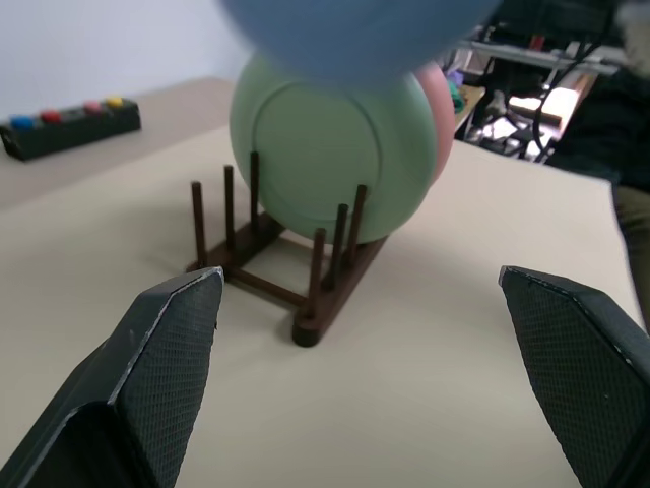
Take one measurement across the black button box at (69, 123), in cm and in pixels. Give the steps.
Real size ≈ 5.6 cm
Edges: (66, 107), (74, 147)
Apparent size = √((74 − 66)² + (147 − 107)²) = 41 px
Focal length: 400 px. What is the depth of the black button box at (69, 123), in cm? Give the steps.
Distance = focal length × real size ÷ apparent size = 400 × 5.6 ÷ 41 = 54.6 cm
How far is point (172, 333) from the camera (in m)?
0.073
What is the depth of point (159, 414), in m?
0.067
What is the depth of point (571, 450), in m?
0.072
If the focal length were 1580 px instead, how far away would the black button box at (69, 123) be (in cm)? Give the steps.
Distance = focal length × real size ÷ apparent size = 1580 × 5.6 ÷ 41 = 215.8 cm
